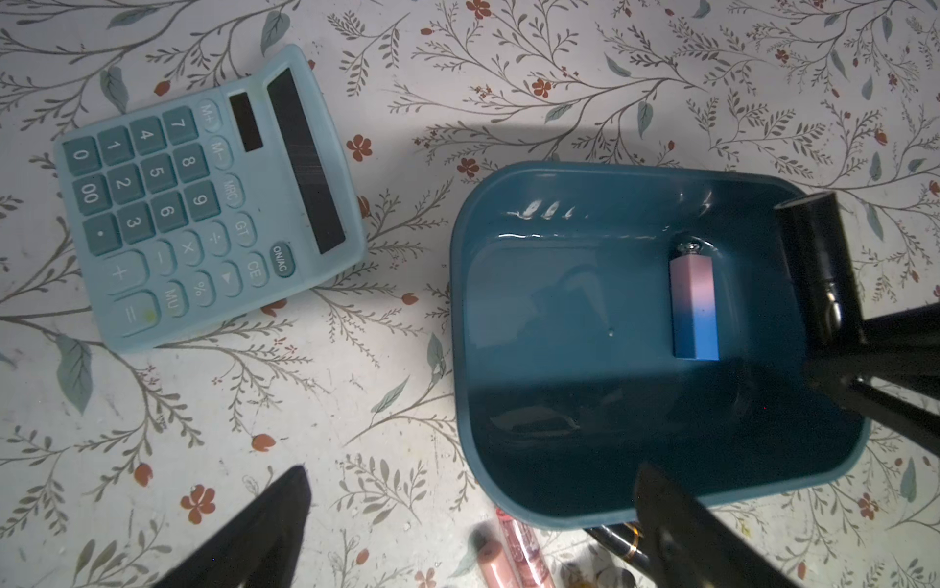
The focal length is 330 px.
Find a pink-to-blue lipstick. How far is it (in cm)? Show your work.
Position in the image: (694, 305)
Edge pixels: (689, 243), (697, 359)
Apparent span = √((697 - 689)² + (359 - 243)²) = 116 px
Actual span ≈ 7.8 cm
Distance = focal length × actual span / apparent span = 330 × 7.8 / 116 = 22.2 cm
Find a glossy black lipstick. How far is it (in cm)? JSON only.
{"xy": [813, 255], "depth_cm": 14.1}
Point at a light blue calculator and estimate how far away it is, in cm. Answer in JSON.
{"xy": [203, 197], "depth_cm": 17.6}
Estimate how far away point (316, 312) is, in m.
0.20
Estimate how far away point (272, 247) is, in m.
0.18
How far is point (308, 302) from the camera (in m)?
0.20
